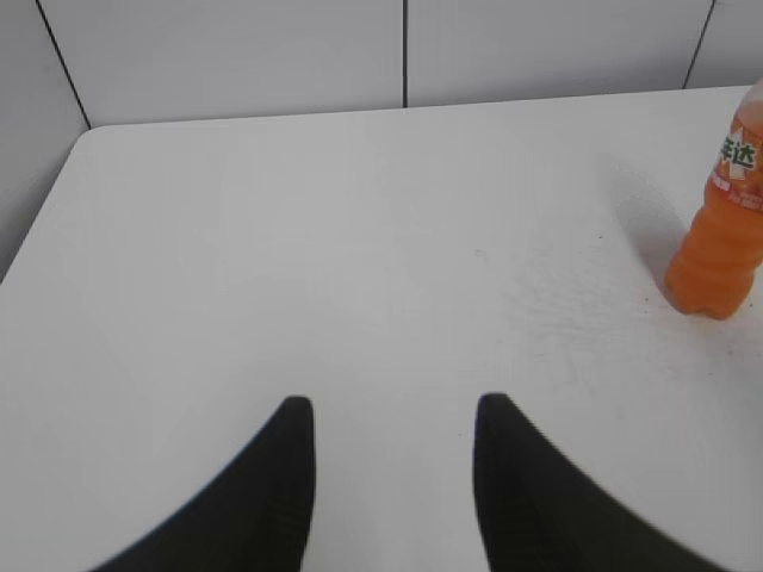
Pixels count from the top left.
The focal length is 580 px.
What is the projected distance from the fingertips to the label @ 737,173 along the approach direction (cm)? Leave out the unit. 30.3
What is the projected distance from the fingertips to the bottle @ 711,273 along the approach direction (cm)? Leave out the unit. 32.7
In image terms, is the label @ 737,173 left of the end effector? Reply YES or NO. NO
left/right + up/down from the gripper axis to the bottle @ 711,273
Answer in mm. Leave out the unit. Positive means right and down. (250, 93)
